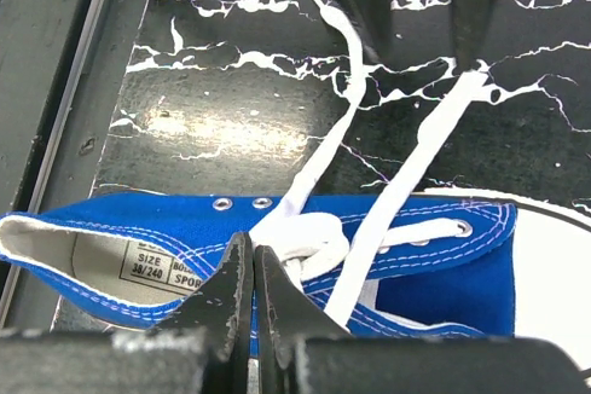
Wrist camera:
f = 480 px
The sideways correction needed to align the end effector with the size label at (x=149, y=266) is 2.0 inches left.
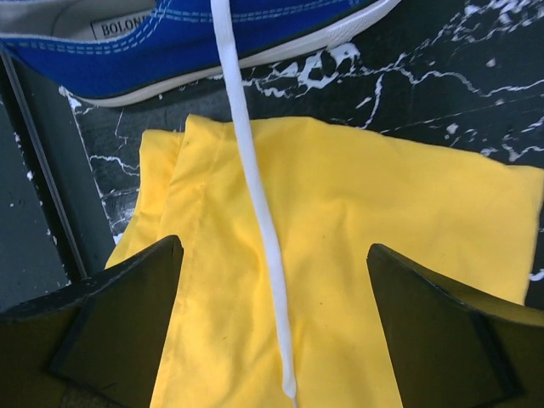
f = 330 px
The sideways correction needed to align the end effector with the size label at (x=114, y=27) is 3.8 inches left.
